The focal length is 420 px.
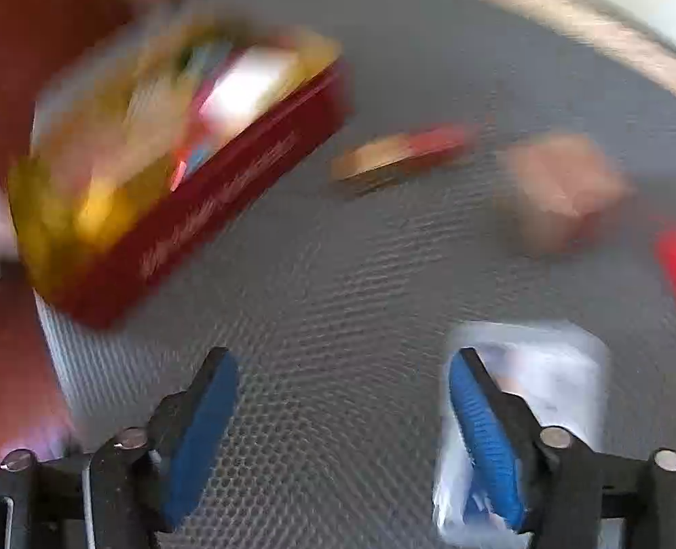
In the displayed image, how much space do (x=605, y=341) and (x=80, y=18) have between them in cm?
113.1

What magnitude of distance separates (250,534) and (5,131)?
4.010 feet

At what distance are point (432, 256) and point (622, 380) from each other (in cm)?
12.5

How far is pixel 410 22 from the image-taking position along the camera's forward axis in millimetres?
331

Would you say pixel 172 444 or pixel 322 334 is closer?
pixel 172 444

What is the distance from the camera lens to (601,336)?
0.18 meters

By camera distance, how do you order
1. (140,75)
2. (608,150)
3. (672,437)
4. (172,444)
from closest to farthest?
(172,444) < (672,437) < (608,150) < (140,75)

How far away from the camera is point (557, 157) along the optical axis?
0.18m

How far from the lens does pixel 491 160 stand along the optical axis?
0.24 metres

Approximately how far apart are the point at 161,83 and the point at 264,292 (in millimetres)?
204

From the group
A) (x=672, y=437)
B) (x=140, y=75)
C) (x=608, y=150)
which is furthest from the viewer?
(x=140, y=75)

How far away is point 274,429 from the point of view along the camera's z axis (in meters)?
0.20

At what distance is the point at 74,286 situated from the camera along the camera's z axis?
20.4 cm

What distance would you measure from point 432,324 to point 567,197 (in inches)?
3.59

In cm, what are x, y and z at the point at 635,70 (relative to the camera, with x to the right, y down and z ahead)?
(25.7, -17.0, 26.0)

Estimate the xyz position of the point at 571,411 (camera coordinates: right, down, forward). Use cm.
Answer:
(11.1, 6.7, 17.0)

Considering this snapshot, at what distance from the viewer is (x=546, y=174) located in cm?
17.9

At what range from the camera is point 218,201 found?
247mm

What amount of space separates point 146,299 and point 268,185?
0.11 meters

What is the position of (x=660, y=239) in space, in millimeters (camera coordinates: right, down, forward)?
(197, -18, 199)

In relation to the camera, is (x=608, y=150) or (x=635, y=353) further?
(x=608, y=150)

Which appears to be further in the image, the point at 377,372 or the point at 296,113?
the point at 296,113

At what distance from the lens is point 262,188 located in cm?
26.7
